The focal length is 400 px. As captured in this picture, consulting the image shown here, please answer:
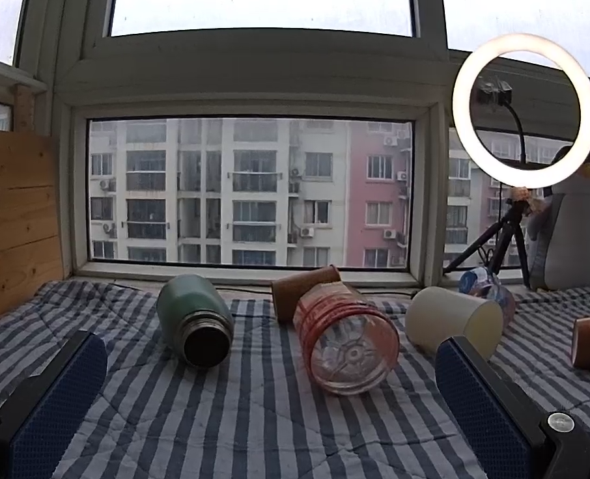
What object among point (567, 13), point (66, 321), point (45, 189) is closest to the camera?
point (66, 321)

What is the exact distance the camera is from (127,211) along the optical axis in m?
0.725

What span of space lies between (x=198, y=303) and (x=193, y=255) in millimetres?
374

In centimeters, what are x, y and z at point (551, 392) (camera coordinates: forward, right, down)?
(30.2, 24.3, 14.7)

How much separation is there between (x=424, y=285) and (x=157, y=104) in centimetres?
58.4

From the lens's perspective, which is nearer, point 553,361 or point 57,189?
point 553,361

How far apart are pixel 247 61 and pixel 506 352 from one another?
58.1 cm

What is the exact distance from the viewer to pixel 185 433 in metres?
0.262

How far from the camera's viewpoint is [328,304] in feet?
1.152

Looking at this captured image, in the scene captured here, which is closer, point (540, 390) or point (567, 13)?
point (540, 390)

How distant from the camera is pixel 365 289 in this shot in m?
0.702

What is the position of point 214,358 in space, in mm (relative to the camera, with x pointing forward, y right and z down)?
(366, -75, 115)

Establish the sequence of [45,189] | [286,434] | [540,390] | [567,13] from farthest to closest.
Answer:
[567,13] > [45,189] > [540,390] > [286,434]

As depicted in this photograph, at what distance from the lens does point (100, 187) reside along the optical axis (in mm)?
712

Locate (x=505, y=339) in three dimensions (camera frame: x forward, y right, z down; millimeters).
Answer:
(433, 257, 124)

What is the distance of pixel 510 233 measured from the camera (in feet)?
1.992

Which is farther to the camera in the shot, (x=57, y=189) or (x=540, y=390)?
(x=57, y=189)

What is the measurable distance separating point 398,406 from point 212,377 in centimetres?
17.0

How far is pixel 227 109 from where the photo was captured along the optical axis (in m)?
0.671

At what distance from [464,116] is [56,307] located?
69.2cm

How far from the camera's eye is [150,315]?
49.0 centimetres

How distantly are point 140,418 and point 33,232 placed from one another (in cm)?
44.3

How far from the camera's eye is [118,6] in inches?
24.30
